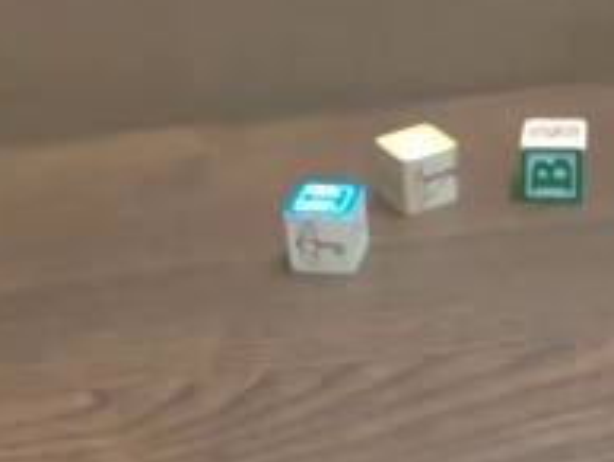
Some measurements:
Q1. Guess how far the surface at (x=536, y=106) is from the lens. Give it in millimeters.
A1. 602 millimeters

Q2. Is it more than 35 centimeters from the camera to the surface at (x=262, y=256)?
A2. yes

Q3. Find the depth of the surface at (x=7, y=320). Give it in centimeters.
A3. 46.2 centimeters

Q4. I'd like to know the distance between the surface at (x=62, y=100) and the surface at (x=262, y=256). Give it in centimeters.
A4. 23.5 centimeters

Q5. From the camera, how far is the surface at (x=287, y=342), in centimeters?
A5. 42.2 centimeters

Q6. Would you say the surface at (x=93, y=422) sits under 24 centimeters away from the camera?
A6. no

